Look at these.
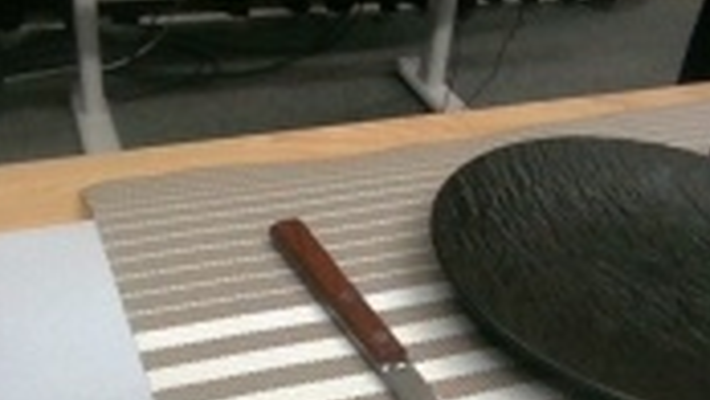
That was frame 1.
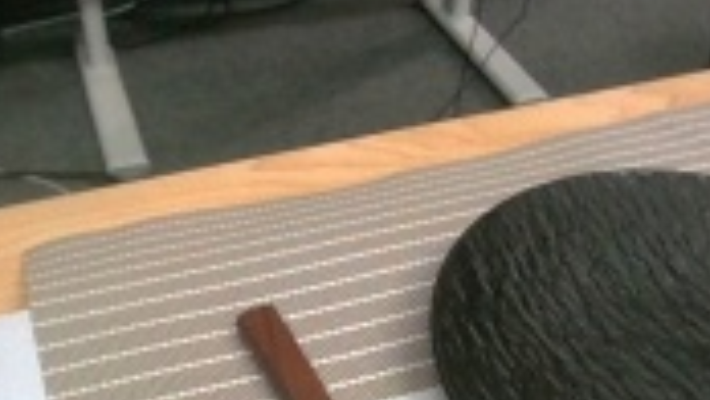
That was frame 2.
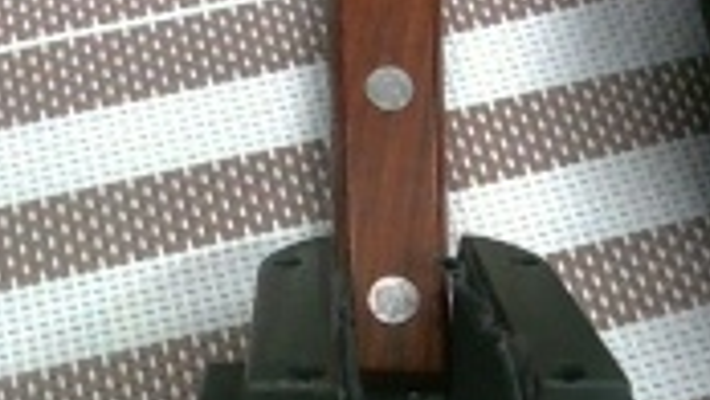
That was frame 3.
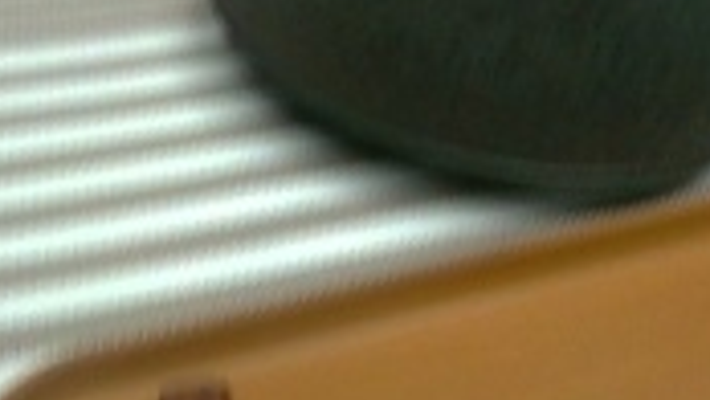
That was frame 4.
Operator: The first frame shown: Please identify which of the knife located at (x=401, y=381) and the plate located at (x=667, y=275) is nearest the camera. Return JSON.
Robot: {"value": "knife"}
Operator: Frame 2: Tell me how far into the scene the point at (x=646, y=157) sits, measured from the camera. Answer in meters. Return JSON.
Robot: {"value_m": 0.45}
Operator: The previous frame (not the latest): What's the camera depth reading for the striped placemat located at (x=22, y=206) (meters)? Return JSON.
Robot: {"value_m": 0.12}
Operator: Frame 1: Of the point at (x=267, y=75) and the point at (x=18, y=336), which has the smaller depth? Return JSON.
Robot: {"value": "point at (x=18, y=336)"}
